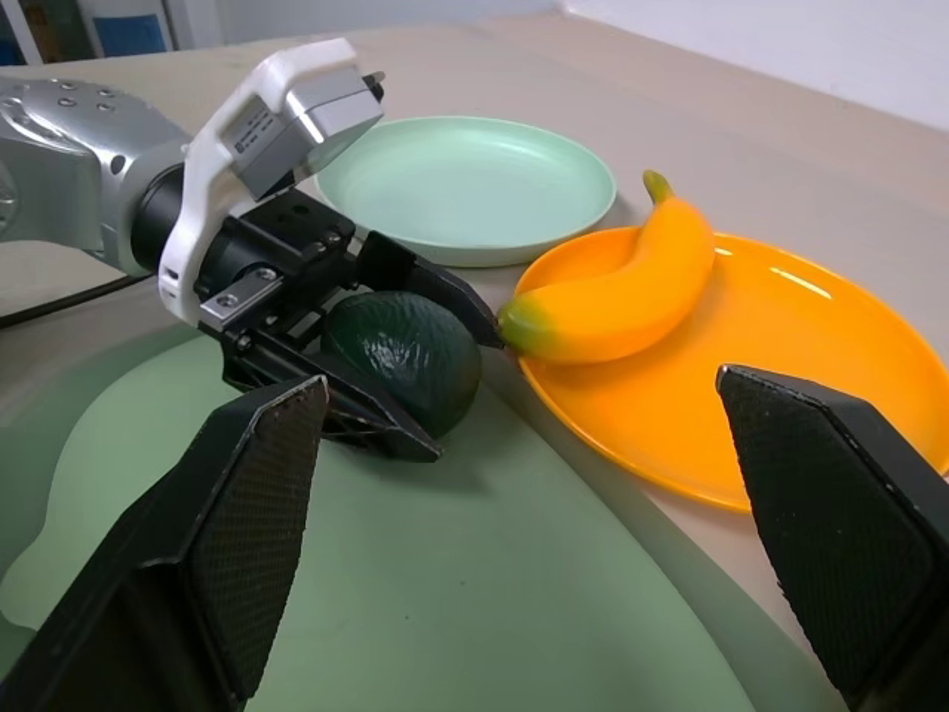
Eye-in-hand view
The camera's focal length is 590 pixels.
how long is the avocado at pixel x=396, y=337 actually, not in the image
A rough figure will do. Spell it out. six centimetres
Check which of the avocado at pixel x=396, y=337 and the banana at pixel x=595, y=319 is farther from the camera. the banana
